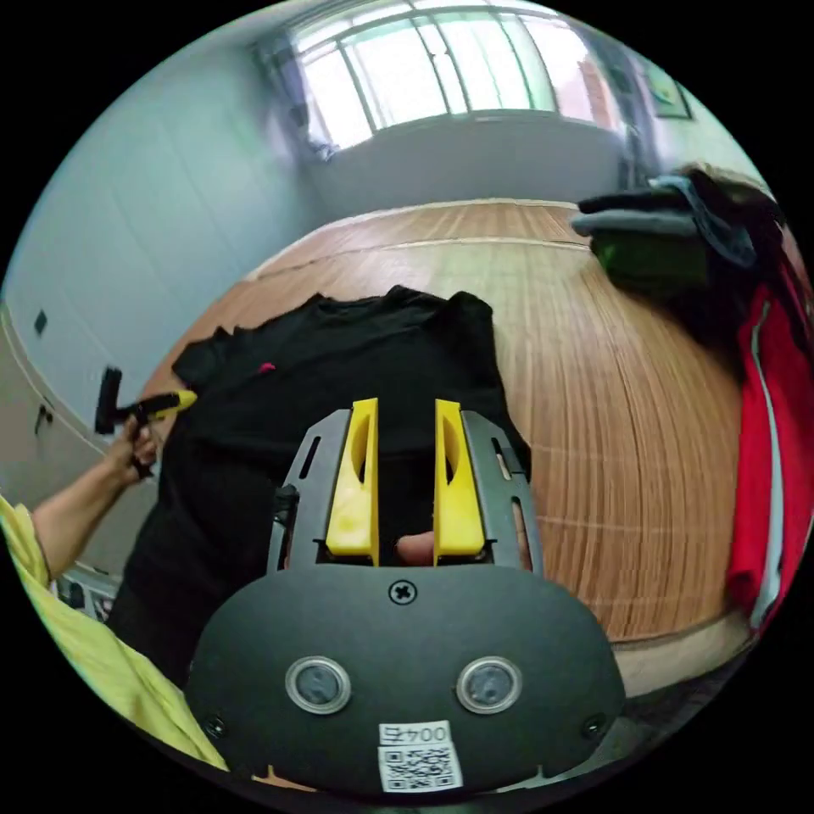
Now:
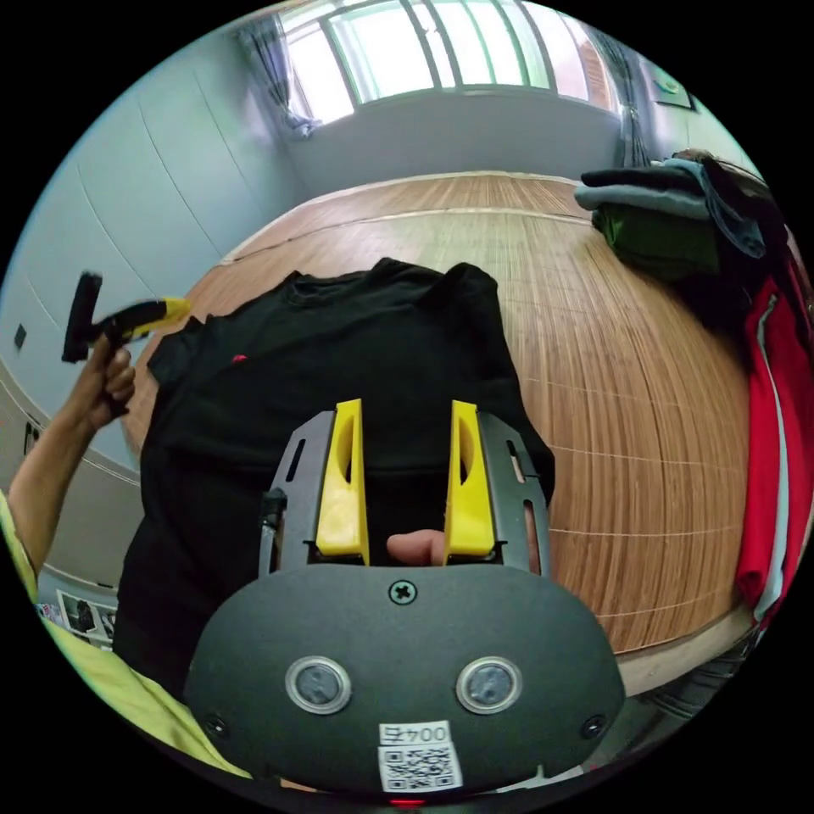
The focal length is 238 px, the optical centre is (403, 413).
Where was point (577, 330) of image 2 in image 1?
[562, 348]
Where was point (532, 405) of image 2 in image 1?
[516, 412]
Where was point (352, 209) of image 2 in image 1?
[370, 235]
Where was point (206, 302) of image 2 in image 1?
[233, 314]
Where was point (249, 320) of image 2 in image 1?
[275, 334]
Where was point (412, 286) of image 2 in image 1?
[421, 310]
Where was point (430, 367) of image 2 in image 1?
[431, 379]
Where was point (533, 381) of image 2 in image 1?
[519, 392]
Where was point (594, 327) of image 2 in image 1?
[579, 345]
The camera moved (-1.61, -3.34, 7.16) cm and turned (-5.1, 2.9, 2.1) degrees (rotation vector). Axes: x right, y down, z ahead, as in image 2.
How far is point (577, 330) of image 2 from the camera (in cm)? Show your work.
Same point in image 1: (562, 348)
Lens distortion: too large to triangulate
Depth ≈ 38.1 cm
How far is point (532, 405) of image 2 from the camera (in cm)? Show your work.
Same point in image 1: (516, 412)
Lens distortion: too large to triangulate
Depth ≈ 32.9 cm
